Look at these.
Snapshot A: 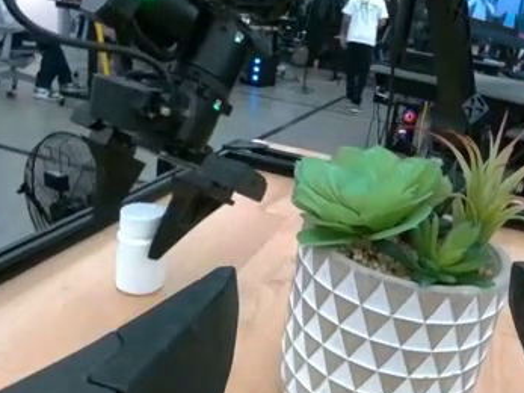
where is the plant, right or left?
right
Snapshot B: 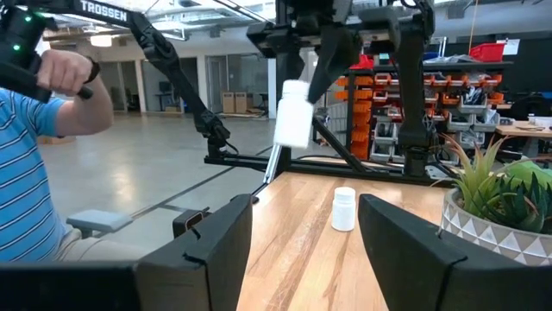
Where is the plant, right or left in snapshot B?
right
